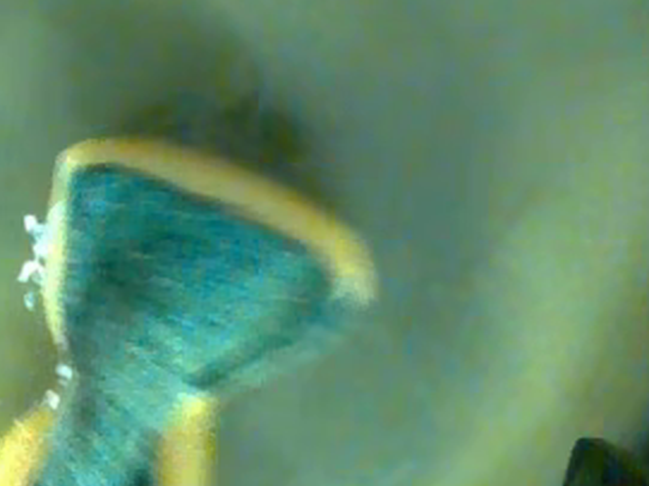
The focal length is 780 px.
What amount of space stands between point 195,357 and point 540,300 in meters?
0.078

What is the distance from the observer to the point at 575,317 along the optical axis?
0.169 meters

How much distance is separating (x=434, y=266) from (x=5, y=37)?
91 mm

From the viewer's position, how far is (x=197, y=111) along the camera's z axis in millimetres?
137

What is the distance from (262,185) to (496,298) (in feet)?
0.176

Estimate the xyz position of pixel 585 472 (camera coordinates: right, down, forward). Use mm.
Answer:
(30, 27, 99)

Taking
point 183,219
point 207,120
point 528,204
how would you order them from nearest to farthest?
point 183,219 → point 207,120 → point 528,204

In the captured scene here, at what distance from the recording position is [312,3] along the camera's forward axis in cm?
13.7

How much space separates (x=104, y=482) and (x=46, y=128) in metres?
0.061

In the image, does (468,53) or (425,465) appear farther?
(425,465)

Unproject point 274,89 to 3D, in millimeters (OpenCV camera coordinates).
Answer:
(-9, -28, 140)

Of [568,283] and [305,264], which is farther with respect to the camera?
[568,283]

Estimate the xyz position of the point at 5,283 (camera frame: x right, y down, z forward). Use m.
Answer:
(-0.059, 0.008, 0.137)

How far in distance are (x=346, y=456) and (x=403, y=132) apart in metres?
0.067

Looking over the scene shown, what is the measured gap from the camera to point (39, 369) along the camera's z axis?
0.143 meters

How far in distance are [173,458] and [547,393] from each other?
0.082 m

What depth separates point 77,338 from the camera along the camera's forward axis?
0.116 meters

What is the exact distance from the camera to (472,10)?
145 mm

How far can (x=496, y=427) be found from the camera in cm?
17.2

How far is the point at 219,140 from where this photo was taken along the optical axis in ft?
0.458

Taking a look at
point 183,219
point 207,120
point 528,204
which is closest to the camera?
point 183,219

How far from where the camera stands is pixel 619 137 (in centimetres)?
16.0

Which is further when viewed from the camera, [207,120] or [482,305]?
[482,305]
